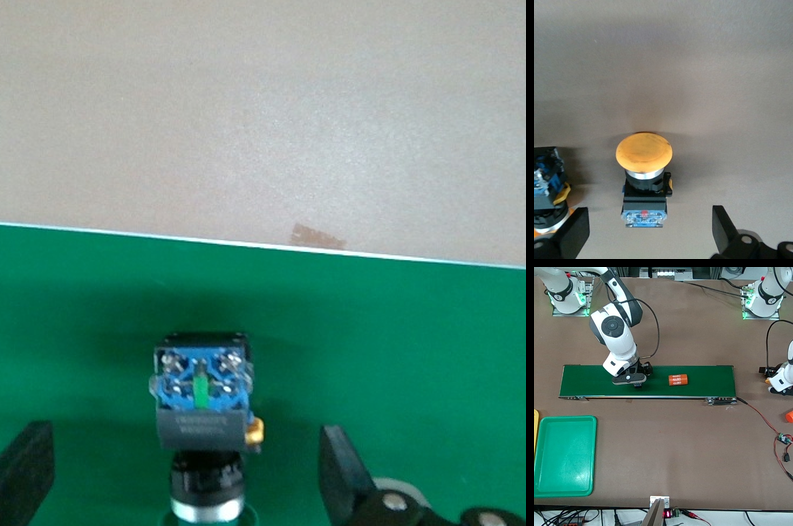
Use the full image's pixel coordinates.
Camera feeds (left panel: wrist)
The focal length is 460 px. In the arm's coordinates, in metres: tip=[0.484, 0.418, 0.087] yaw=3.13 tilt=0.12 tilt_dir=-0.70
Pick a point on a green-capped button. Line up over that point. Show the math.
Green-capped button: at (203, 428)
Where the gripper would land: (190, 436)
Error right in the image ≈ 0.006 m
Error up in the image ≈ 0.006 m
Image right, in the arm's axes = (cos(yaw), sin(yaw)) = (cos(3.13), sin(3.13)) = (-1.000, 0.012)
Image up, in the arm's axes = (-sin(yaw), cos(yaw)) = (-0.012, -1.000)
Move = error right × image right + error up × image up = 0.006 × (-1.000, 0.012) + 0.006 × (-0.012, -1.000) = (-0.006, -0.006) m
Target = tip + move = (0.484, 0.418) + (-0.006, -0.006) = (0.478, 0.412) m
Distance to move = √((-0.006)² + (-0.006)²) = 0.008 m
Already lined up (within 0.02 m)? 0.008 < 0.02, so yes
